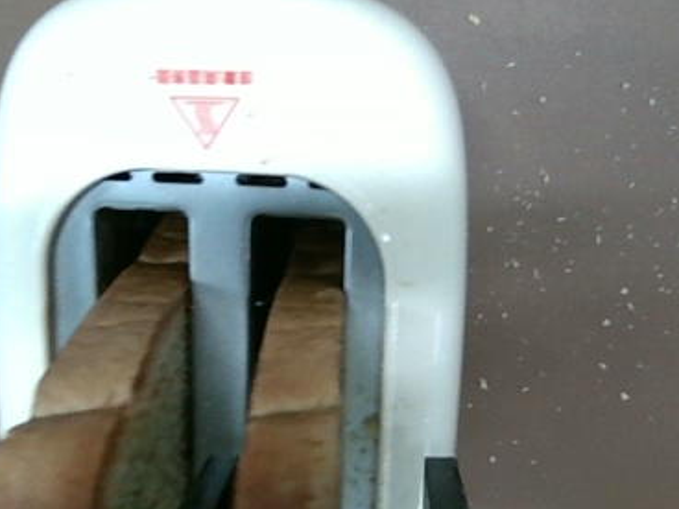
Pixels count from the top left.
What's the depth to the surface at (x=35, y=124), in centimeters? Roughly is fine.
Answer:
18 centimeters or so.
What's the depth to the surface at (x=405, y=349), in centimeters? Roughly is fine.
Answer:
18 centimeters or so.
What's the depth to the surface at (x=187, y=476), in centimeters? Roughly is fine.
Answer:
21 centimeters or so.
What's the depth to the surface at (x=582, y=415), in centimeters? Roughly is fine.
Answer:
35 centimeters or so.
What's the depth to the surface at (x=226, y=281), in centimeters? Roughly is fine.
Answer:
19 centimeters or so.
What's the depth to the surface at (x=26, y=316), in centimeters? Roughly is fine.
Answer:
19 centimeters or so.
